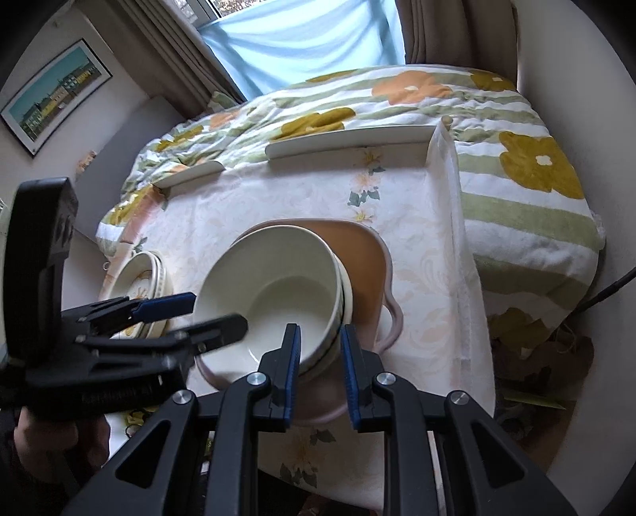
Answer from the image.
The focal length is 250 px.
Estimate the distance between the camera and the surface at (119,202). Use a full sentence.
The range from the camera to the surface at (119,202) is 92 centimetres.
distance from camera to the surface at (386,252)? Use a full sentence.
The estimated depth of the surface at (386,252) from the camera is 14 centimetres.
which is nearer, the surface at (369,318) or the surface at (241,468)
Use a full sentence.
Checking the surface at (369,318) against the surface at (241,468), the one with less depth is the surface at (241,468).
Please compare the surface at (416,236) and the surface at (282,305) and say which is nearer to the camera. Use a full sentence.
Between the surface at (416,236) and the surface at (282,305), the one more in the foreground is the surface at (282,305).
How much distance separates the camera from the surface at (335,409)? Use a full sentence.
The distance between the lens and the surface at (335,409) is 12 centimetres.
Taking depth into account, what's the distance between the surface at (119,202) and the surface at (241,468)? Use a full sentence.
The straight-line distance between the surface at (119,202) and the surface at (241,468) is 140 centimetres.
